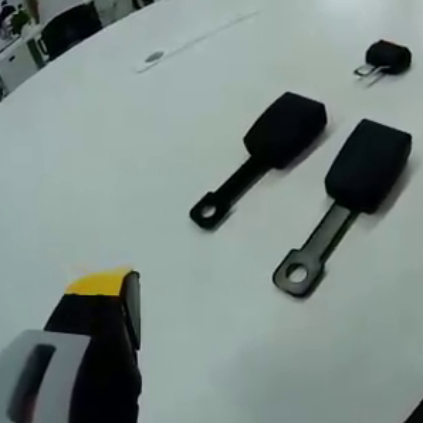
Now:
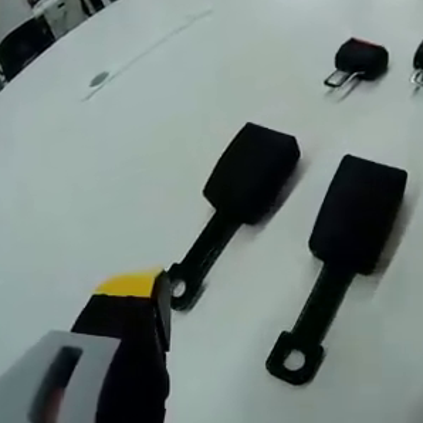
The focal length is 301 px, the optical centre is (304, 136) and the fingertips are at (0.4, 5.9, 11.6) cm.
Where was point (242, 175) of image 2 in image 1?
[276, 130]
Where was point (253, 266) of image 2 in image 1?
[276, 199]
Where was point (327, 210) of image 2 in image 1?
[342, 159]
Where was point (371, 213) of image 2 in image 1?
[379, 165]
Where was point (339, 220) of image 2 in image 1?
[352, 168]
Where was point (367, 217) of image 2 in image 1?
[375, 163]
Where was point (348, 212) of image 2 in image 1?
[359, 162]
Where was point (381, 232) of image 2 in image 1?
[386, 181]
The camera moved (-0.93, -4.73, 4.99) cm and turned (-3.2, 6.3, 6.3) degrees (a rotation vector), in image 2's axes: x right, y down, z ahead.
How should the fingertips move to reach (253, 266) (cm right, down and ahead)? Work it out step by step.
Match in image 1: (276, 199)
Lens distortion: too large to triangulate
Depth by eye ≈ 19.2 cm
Right of the camera ≈ -3.5 cm
Down from the camera ≈ 8.9 cm
From the fingertips = (right, down, depth) − fingertips = (-3.5, 8.9, 19.2) − (0.4, 5.9, 11.6) = (-3.9, 3.0, 7.6) cm
Between the fingers? no
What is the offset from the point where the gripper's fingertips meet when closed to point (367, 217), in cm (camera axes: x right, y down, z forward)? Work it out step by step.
Match in image 1: (375, 163)
Lens distortion: small
With the camera's turn undone = (375, 163) rotated by (3.2, -6.3, -6.3) degrees = (342, 140)
Disparity in y = 140 − 217 = -77 px
Pixels from centre = 140 − 136 = 4 px
Depth = (focal length × move down − pixels from centre × move ahead) ÷ disparity = (301 × (-4.73) − 4 × 4.99) ÷ (-77) = (-1423.73 − 19.96) ÷ (-77) = -1443.69 ÷ (-77) = 18.7 cm
Right of the camera ≈ 4.1 cm
Down from the camera ≈ 5.2 cm
From the fingertips = (right, down, depth) − fingertips = (4.1, 5.2, 18.7) − (0.4, 5.9, 11.6) = (3.7, -0.7, 7.1) cm
Between the fingers? no
